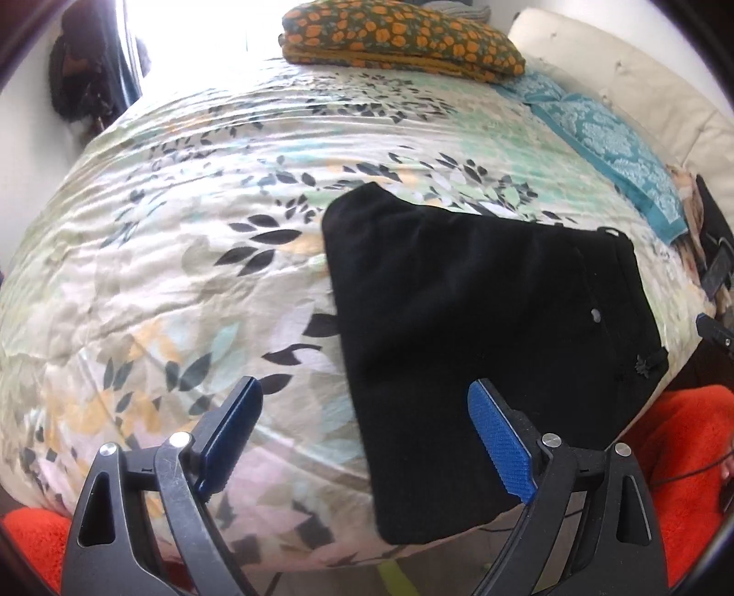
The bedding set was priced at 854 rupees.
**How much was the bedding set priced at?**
The bedding set was priced at 854 rupees.

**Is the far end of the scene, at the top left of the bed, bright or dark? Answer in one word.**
Bright

**The point at 384,159 or the leaf-print bedspread at 184,257, farther from camera? Reply in plain English.**
The point at 384,159 is farther.

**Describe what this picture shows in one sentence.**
A gripper with blue pads is held over a bed with a leaf-print cover, where a folded black garment lies near the edge.

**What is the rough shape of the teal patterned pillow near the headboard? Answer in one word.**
Rectangular

**What's the 3D distance the black pants at 482,330 to the point at 573,129? Report lengths in centimeters. Roughly is fine. Reply in plain English.**
roughly 96cm

**quick q: the black pants at 482,330 under 9.7cm from the cam?**
No.

